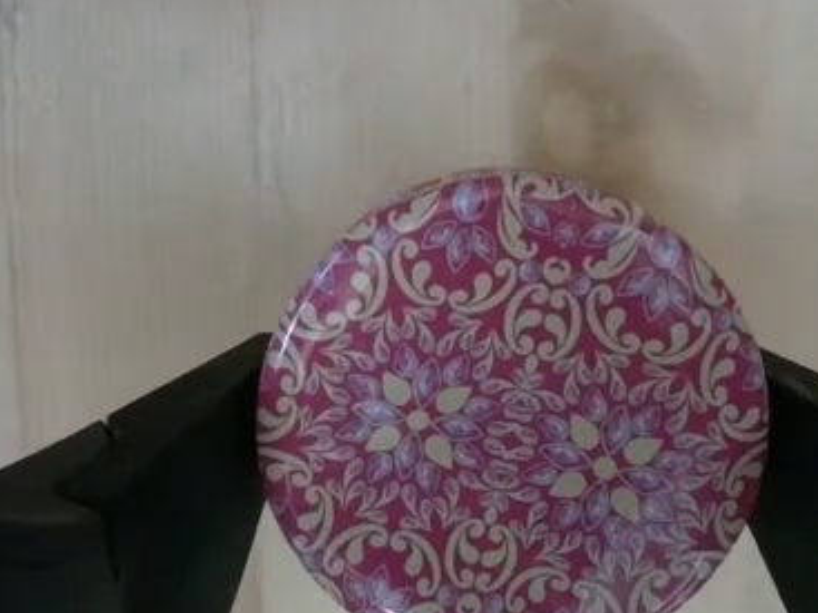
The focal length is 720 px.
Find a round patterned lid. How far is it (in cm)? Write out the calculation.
Position in the image: (513, 393)
Endpoints: (259, 403), (765, 403)
Span in the image = 765 - 259 = 506 px
Real span ~ 5.8 cm
Distance from the camera = focal length * real span / span in the image = 720 * 5.8 / 506 = 8.3 cm
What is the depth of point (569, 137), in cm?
13.3
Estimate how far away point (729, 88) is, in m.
0.133
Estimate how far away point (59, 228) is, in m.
0.130
